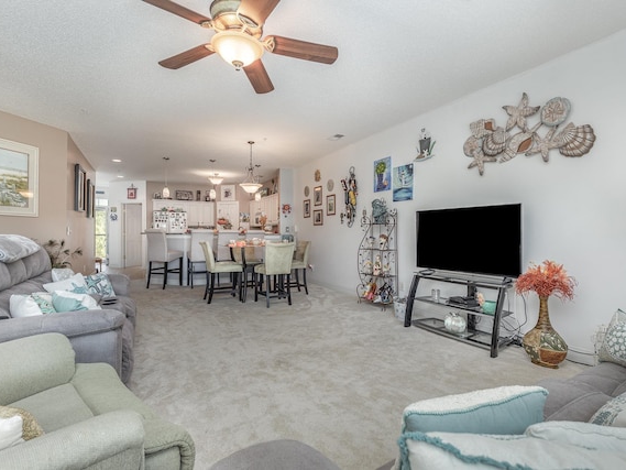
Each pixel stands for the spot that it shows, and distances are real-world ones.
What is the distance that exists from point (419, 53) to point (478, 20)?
20.3 inches

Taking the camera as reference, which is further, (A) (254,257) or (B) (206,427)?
(A) (254,257)

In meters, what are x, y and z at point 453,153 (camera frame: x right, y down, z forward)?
(1.68, -0.97, 3.82)

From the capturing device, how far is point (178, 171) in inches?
319

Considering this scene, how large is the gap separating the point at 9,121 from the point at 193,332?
3687 millimetres

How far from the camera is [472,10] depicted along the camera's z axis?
7.19 ft

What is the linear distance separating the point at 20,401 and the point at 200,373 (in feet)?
4.26

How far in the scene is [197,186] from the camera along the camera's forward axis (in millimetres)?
10266

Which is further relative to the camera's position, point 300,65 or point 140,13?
point 300,65

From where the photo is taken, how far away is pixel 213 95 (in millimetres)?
3604

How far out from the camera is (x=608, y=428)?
609 millimetres

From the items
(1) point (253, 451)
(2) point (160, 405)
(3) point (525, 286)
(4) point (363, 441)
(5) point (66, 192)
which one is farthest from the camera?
(5) point (66, 192)

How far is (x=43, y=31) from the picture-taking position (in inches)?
97.4

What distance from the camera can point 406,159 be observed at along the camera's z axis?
4.48 metres

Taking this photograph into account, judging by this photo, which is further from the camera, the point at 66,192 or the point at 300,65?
the point at 66,192

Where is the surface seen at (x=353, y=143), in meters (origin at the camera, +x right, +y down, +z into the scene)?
(0.71, -1.57, 5.54)

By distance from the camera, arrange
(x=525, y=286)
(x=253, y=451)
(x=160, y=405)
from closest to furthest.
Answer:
1. (x=253, y=451)
2. (x=160, y=405)
3. (x=525, y=286)

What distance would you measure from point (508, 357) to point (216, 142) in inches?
198

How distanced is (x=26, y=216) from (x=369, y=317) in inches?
189

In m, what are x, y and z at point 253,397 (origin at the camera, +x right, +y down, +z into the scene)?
(-0.39, 1.07, 2.14)

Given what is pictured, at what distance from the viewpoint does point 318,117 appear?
4.26 meters

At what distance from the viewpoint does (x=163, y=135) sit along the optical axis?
202 inches

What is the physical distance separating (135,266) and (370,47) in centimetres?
948
